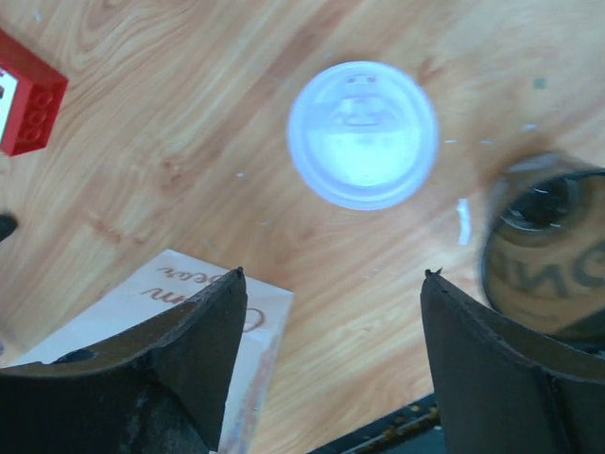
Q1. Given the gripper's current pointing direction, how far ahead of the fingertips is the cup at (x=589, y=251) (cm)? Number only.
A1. 5.4

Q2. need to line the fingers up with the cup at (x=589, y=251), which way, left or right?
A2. right

